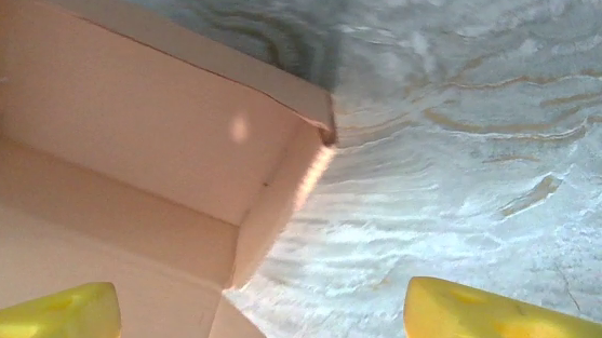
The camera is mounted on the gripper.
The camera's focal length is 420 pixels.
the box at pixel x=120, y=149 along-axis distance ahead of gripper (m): 0.13
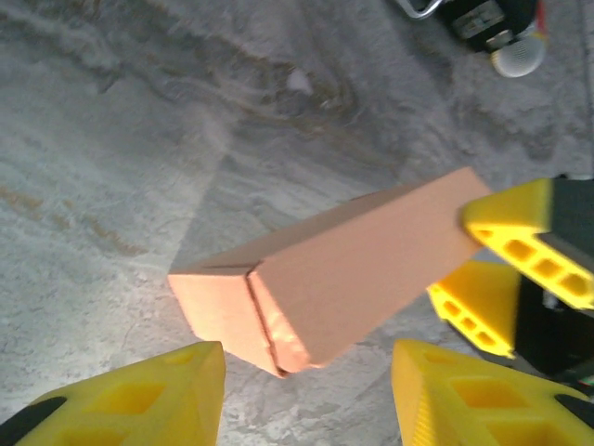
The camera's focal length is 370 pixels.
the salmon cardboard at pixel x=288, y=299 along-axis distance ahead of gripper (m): 0.03
